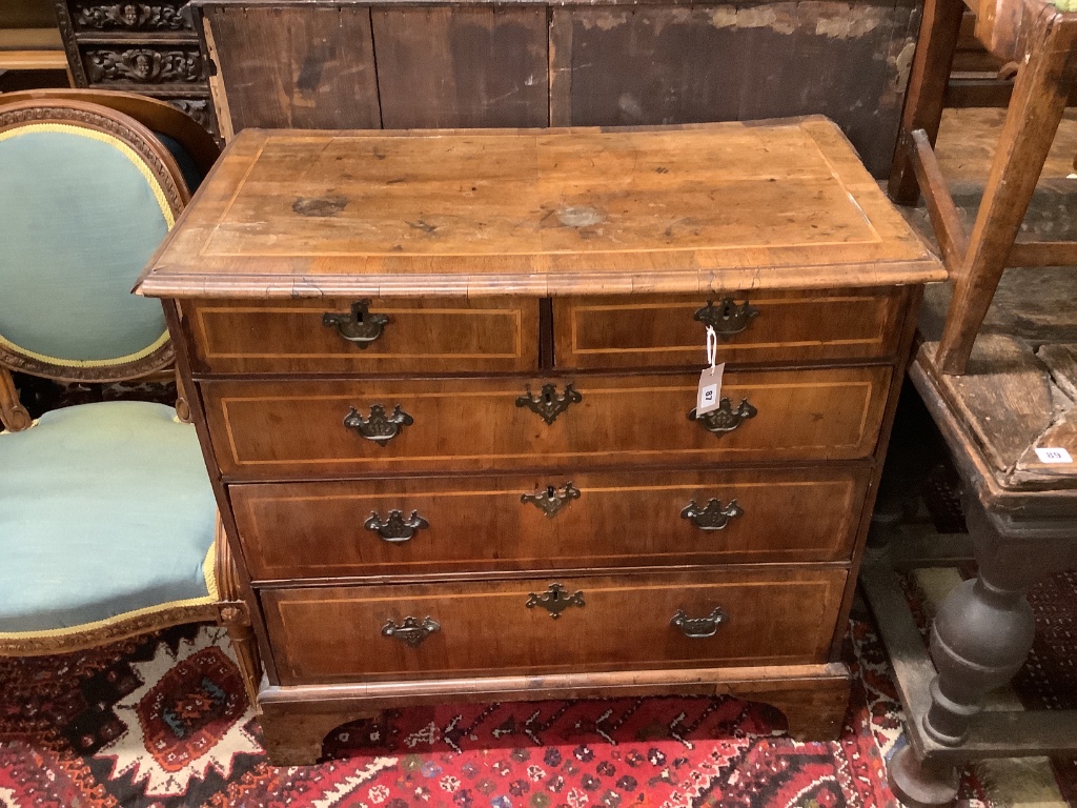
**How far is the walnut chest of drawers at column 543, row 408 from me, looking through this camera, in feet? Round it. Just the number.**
6

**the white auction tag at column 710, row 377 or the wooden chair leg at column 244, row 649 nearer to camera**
white auction tag

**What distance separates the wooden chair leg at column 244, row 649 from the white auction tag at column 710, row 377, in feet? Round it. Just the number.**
3

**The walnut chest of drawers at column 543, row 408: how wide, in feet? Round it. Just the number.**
3

